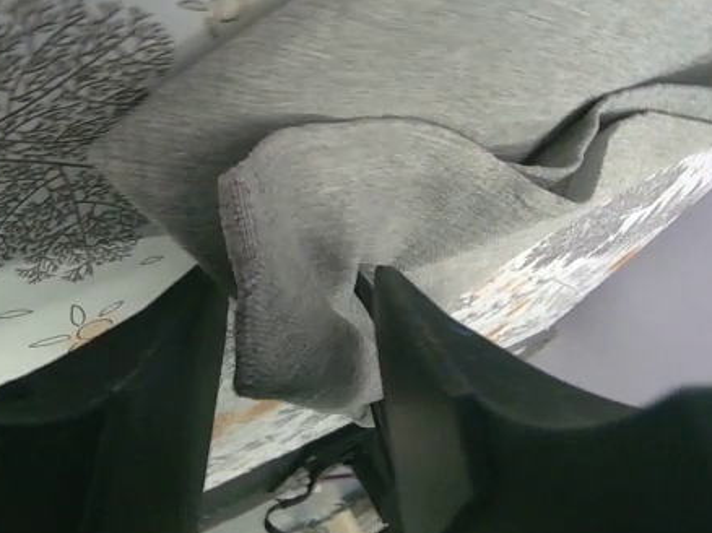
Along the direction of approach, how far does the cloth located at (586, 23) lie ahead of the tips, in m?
0.07 metres or so.
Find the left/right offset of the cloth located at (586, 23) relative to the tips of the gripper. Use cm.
Close to 8 centimetres to the right.
